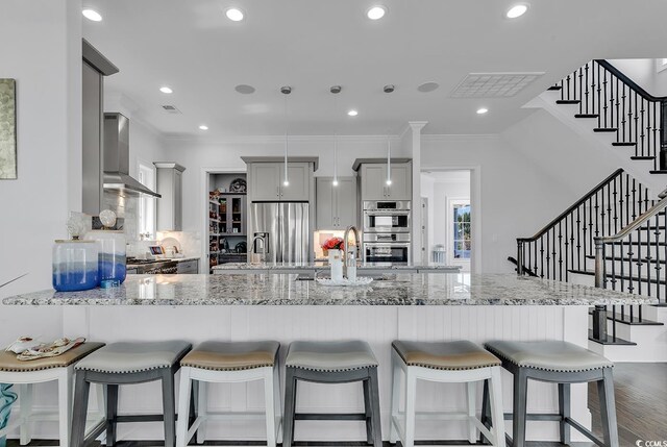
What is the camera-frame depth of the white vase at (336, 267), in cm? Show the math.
Opposite edges: (334, 249), (337, 282)
Physical size parallel to the image plane ≈ 19.4 cm
Size in pixels = √((337 − 334)² + (282 − 249)²) = 33 px
Focal length ≈ 340 px
Depth = focal length × physical size ÷ size in pixels = 340 × 19.4 ÷ 33 = 199.9 cm
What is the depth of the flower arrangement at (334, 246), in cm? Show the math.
Opposite edges: (322, 249), (344, 241)
Physical size parallel to the image plane ≈ 15.7 cm
Size in pixels = √((344 − 322)² + (249 − 241)²) = 23 px
Depth = focal length × physical size ÷ size in pixels = 340 × 15.7 ÷ 23 = 232.1 cm
